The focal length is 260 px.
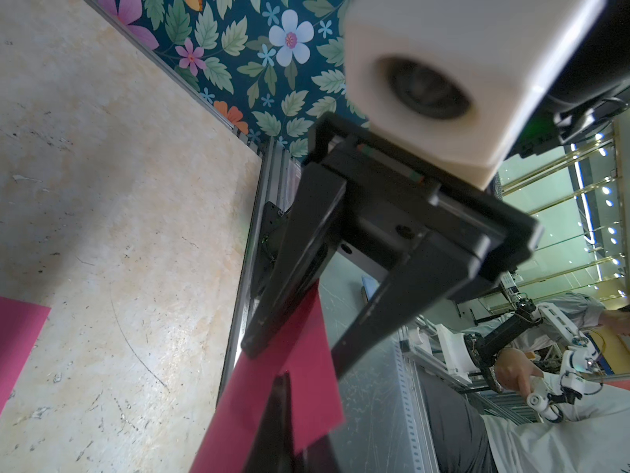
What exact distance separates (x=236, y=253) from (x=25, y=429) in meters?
0.279

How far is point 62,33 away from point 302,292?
0.499 m

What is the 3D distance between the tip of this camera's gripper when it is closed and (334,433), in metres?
0.407

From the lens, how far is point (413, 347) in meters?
0.744

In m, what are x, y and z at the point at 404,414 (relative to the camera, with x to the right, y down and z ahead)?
(0.198, 0.376, 0.608)

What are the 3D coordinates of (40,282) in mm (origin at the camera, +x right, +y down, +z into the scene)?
(-251, 39, 221)

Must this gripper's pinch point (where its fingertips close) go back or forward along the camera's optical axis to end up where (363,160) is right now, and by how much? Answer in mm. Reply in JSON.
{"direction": "forward", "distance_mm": 28}

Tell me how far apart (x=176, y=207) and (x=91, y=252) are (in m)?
0.125

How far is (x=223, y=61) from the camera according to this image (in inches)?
21.79

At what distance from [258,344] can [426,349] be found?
2.757 feet

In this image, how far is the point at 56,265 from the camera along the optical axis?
23.5 centimetres

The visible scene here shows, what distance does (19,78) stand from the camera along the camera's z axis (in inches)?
10.77

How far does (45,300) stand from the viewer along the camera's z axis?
0.219m

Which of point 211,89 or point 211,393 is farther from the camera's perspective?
point 211,89

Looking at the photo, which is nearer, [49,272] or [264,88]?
[49,272]

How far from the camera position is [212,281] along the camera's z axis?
365 mm

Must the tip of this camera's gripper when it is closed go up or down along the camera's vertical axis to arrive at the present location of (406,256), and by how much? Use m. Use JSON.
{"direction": "up", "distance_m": 0.043}

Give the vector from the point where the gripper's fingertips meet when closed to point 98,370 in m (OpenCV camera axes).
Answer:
(-0.194, 0.066, 0.135)

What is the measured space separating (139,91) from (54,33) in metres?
0.108

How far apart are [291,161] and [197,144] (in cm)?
28.5

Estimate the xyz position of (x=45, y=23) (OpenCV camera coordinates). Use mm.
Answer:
(-359, -266, 325)

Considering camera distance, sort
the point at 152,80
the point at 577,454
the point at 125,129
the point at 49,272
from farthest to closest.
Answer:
the point at 577,454
the point at 152,80
the point at 125,129
the point at 49,272

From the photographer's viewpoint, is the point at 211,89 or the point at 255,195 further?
the point at 211,89

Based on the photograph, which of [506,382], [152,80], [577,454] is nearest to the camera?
[152,80]

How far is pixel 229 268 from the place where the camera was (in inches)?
15.68

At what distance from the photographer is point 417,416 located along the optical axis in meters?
0.650

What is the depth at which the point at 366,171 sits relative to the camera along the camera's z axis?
0.120 metres
